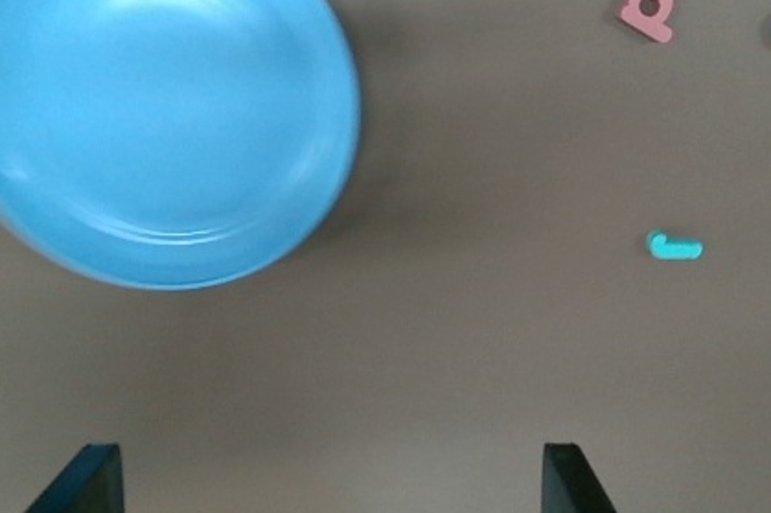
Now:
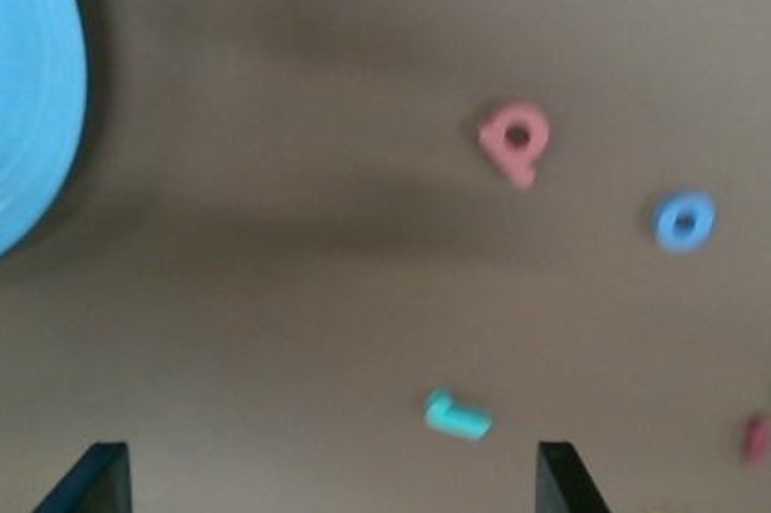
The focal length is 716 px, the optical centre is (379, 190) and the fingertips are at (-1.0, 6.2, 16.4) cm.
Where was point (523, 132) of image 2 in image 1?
[652, 3]
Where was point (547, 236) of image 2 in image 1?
[696, 75]
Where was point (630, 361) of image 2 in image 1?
out of view
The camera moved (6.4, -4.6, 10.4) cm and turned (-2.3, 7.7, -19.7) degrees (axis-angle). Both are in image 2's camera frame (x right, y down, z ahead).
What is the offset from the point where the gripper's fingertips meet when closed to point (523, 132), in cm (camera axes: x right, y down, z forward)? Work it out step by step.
Match in image 1: (652, 3)
Lens distortion: small
Corrected for the turn = (652, 3) rotated by (2.3, -7.7, 19.7) degrees = (599, 65)
Parallax in x = 599 - 523 = 76 px
Pixels from centre = 599 - 379 = 220 px
Depth = (focal length * move right - pixels from centre * move ahead) / parallax = (716 * 6.4 - 220 * 10.4) / 76 = (4582.4 - 2288) / 76 = 2294.4 / 76 = 30.2 cm
Right of the camera = (x - centre x) * depth / focal length = (523 - 379) * 30.2 / 716 = 6.1 cm
Down from the camera = (y - centre y) * depth / focal length = (132 - 190) * 30.2 / 716 = -2.4 cm
From the fingertips = (right, down, depth) - fingertips = (6.1, -2.4, 30.2) - (-1.0, 6.2, 16.4) = (7.1, -8.6, 13.8) cm
Between the fingers? no
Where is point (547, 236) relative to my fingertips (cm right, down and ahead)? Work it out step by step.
Match in image 1: (696, 75)
Lens distortion: small
Corrected for the turn = (696, 75) rotated by (2.3, -7.7, 19.7) degrees = (613, 145)
Parallax in y = 145 - 236 = -91 px
Pixels from centre = 145 - 190 = -45 px
Depth = (focal length * move down - pixels from centre * move ahead) / parallax = (716 * (-4.6) - (-45) * 10.4) / (-91) = (-3293.6 - (-468)) / (-91) = -2825.6 / (-91) = 31.1 cm
Right of the camera = (x - centre x) * depth / focal length = (547 - 379) * 31.1 / 716 = 7.3 cm
Down from the camera = (y - centre y) * depth / focal length = (236 - 190) * 31.1 / 716 = 2.0 cm
From the fingertips = (right, down, depth) - fingertips = (7.3, 2.0, 31.1) - (-1.0, 6.2, 16.4) = (8.3, -4.2, 14.7) cm
Between the fingers? no
